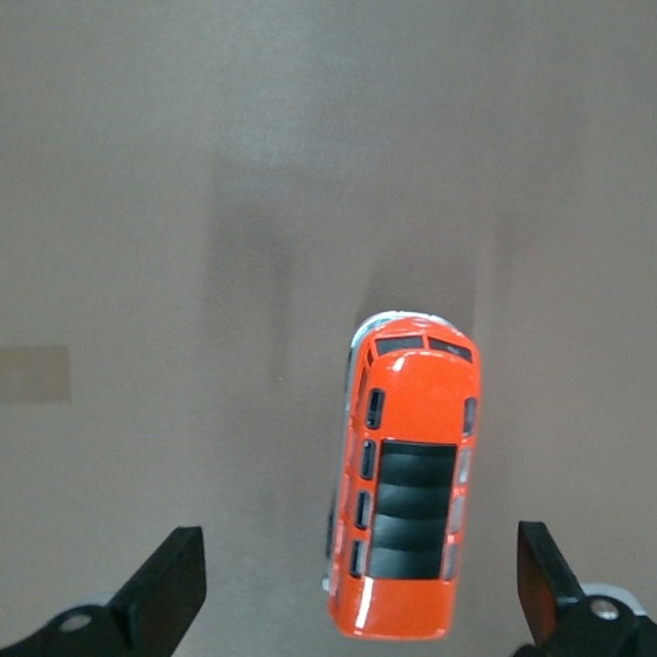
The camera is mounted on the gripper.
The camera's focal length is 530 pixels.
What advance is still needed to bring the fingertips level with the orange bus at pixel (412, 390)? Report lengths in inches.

Approx. 0.8 inches

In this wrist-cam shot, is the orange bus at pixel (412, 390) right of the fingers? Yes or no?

Yes

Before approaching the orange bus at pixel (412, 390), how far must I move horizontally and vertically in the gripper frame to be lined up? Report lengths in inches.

Right 0.6 inches / up 1.6 inches

